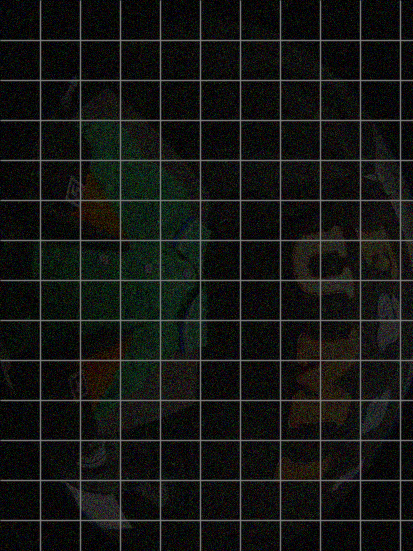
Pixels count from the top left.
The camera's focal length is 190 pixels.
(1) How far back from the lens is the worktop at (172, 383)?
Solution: around 0.212 m
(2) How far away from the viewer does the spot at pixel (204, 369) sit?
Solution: around 0.808 m
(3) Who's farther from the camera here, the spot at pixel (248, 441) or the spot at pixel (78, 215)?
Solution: the spot at pixel (248, 441)
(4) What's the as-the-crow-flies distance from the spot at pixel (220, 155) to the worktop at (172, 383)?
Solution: around 0.901 m
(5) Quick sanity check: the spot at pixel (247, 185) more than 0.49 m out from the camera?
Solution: yes
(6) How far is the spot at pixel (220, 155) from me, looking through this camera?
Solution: around 0.755 m
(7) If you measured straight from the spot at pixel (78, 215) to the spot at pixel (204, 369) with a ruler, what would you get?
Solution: around 0.877 m
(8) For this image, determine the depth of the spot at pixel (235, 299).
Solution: around 0.864 m
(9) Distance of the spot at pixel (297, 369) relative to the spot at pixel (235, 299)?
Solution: around 0.453 m
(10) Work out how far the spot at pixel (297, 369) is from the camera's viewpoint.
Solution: around 0.570 m
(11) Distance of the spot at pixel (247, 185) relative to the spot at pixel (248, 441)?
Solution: around 1.174 m
